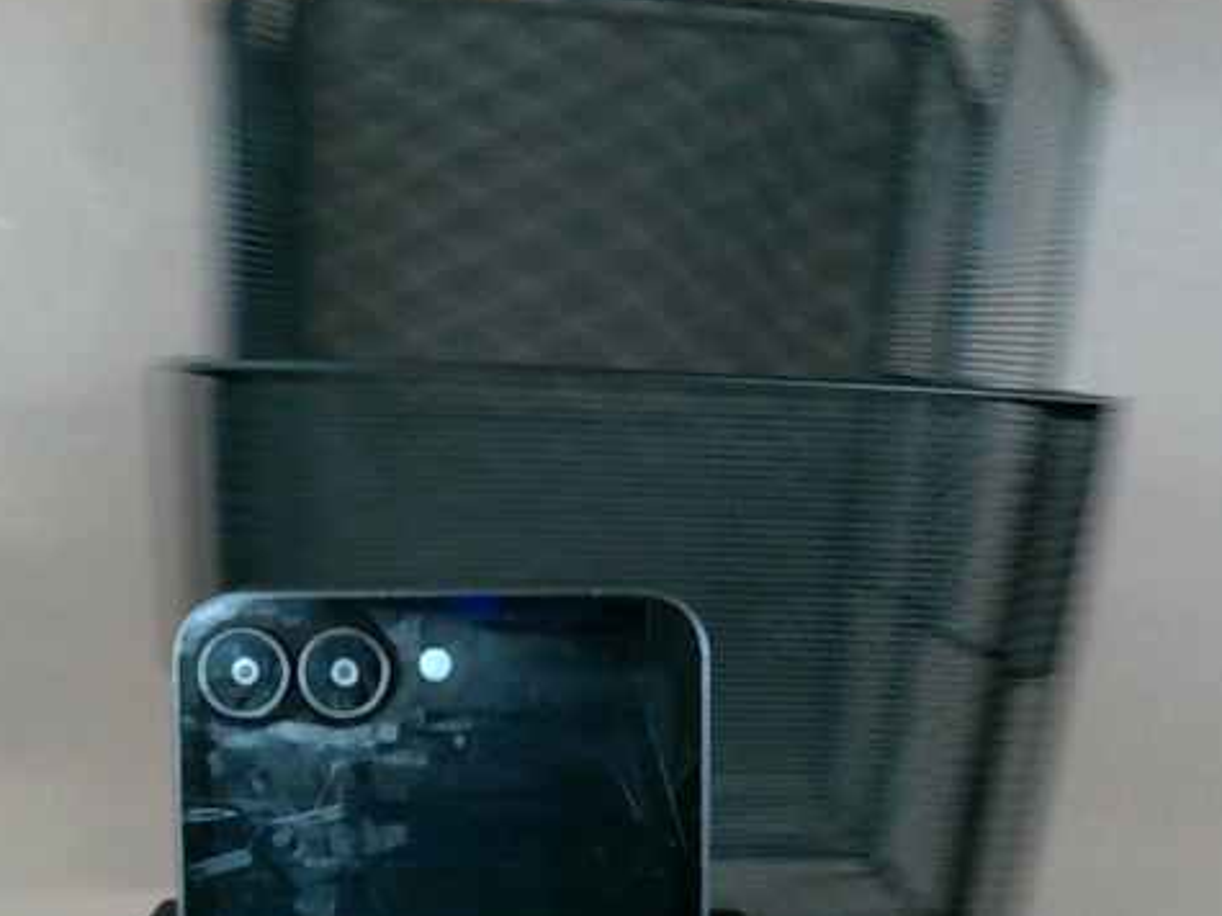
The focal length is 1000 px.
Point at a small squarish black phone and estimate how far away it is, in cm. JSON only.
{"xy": [443, 796], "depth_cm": 14.7}
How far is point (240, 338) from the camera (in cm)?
28.5
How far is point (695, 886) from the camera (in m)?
0.147
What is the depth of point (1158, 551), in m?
0.451
